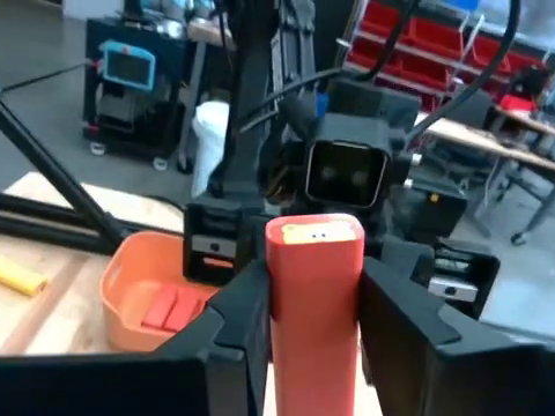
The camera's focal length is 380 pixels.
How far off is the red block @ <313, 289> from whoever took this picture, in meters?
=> 0.094m
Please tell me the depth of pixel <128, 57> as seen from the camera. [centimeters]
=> 221.3cm
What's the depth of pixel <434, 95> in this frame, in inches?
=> 155.4in
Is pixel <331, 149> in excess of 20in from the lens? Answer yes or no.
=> no
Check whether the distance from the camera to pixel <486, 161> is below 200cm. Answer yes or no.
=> no
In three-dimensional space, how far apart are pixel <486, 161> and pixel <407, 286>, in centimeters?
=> 388.1cm
